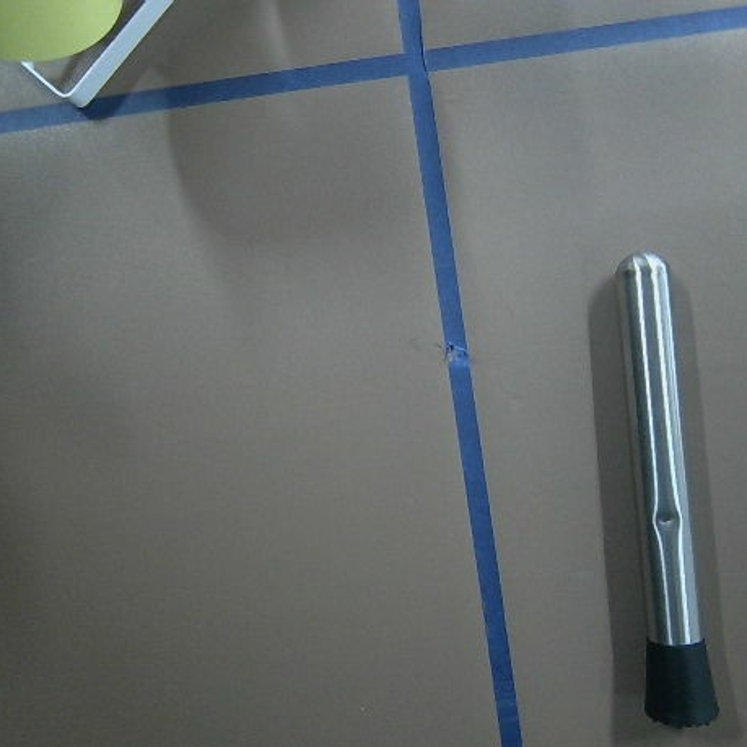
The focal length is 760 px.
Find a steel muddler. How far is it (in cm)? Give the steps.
Position in the image: (664, 490)
Edges: (654, 255), (683, 728)
Apparent size = √((683 − 654)² + (728 − 255)²) = 474 px
Physical size ≈ 20.7 cm
Depth = focal length × physical size / apparent size = 760 × 20.7 / 474 = 33.2 cm
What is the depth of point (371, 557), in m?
0.352
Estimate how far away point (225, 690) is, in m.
0.353
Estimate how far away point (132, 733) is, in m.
0.353
